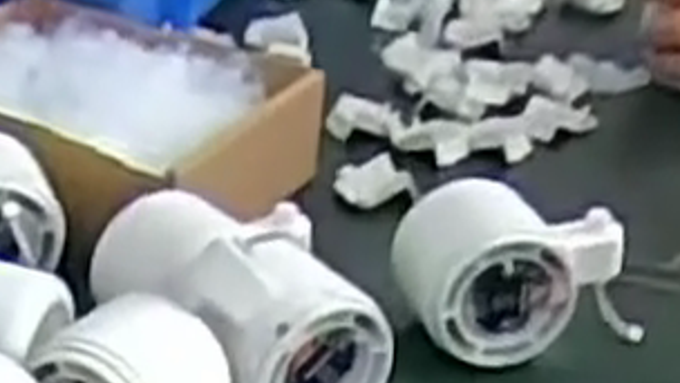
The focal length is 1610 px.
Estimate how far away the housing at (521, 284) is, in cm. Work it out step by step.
Endpoints: (391, 264), (623, 264)
Physical size ≈ 8.9 cm
Apparent size = 623 − 391 = 232 px
Distance from the camera = focal length × physical size / apparent size = 1610 × 8.9 / 232 = 61.8 cm
